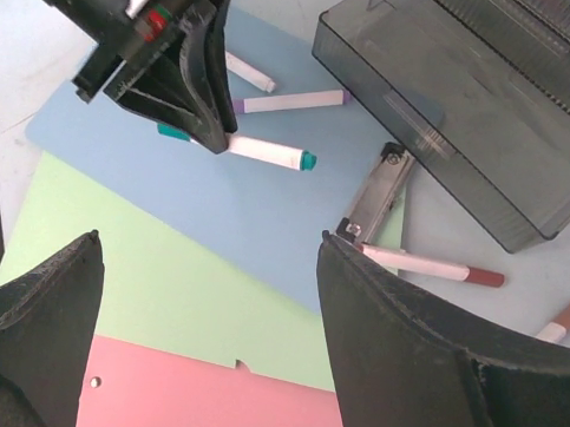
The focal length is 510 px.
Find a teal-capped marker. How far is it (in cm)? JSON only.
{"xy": [295, 158], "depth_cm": 31.3}
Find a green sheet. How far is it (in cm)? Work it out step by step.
Position in the image: (187, 306)
Edge pixels: (150, 346), (201, 246)
Size in pixels = √((201 − 150)² + (346 − 246)²) = 112 px
Actual size ≈ 8.5 cm
Depth = focal length × actual size / size in pixels = 510 × 8.5 / 112 = 38.7 cm
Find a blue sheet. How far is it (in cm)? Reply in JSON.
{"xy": [253, 208], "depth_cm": 41.4}
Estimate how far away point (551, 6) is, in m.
0.33
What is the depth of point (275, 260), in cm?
39.6
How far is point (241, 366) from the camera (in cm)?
37.5
